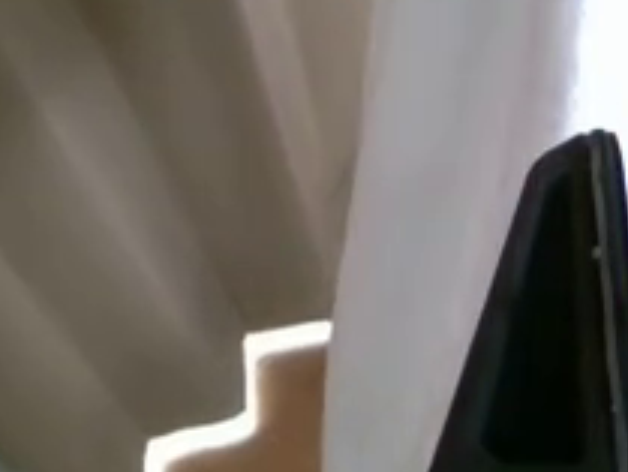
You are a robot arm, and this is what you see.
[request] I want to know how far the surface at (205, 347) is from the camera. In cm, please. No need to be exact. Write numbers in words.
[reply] one hundred twenty-four centimetres
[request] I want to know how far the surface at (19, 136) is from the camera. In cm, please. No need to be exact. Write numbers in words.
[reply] eighty-eight centimetres
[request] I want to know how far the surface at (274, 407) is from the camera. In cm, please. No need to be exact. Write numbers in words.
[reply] one hundred thirty-seven centimetres
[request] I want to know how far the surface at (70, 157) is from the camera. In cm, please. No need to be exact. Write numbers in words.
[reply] ninety-three centimetres
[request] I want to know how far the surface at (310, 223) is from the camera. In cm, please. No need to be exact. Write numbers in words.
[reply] one hundred twenty-three centimetres
